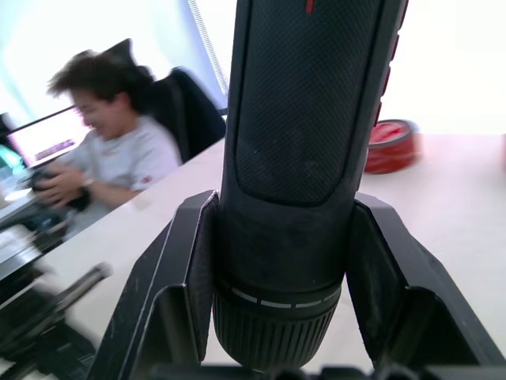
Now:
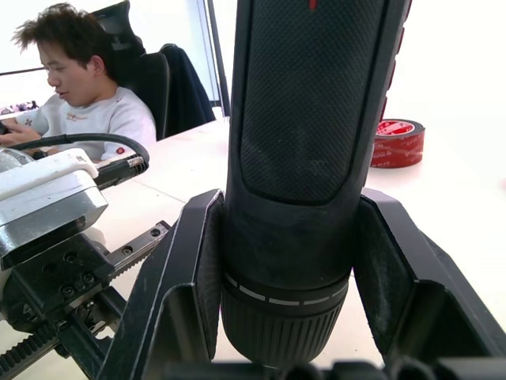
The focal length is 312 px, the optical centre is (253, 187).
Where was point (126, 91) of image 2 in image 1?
[146, 120]
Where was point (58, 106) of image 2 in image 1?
[93, 144]
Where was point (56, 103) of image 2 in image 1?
[91, 141]
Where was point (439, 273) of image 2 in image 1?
on the gripper
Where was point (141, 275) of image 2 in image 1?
on the gripper
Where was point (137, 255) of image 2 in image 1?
hidden
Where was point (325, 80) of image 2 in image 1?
on the gripper
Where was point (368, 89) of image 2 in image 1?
on the gripper
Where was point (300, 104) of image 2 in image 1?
on the gripper
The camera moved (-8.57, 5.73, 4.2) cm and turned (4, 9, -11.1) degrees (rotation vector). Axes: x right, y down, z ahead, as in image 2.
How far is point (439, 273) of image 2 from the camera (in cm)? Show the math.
Match in image 1: it moves with the camera, so can't triangulate
Depth by eye ≈ 5.8 cm
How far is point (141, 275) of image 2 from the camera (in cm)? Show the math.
Match in image 1: it moves with the camera, so can't triangulate
Depth by eye ≈ 6.2 cm
